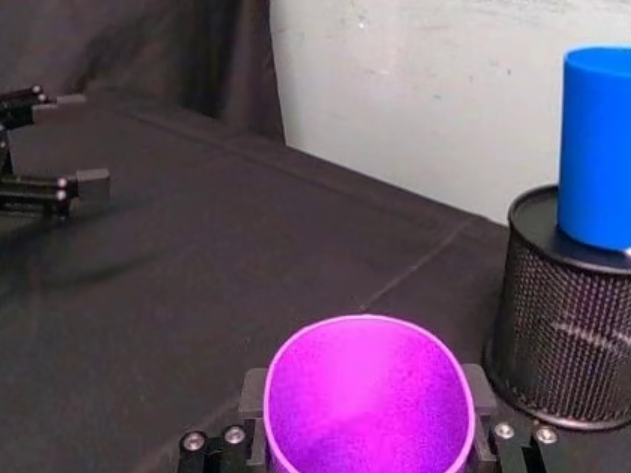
Prompt: Is the camera more than 20 centimeters away from the surface at (95, 204)?
Response: yes

Prompt: Tell me how far it is between the surface at (291, 394) and the purple cup seen at (364, 425). No need to be exact.
Response: 3 centimeters

Prompt: How far off is the purple cup seen at (364, 425) from whoever took this picture? No need to be exact.
Response: 18 centimeters

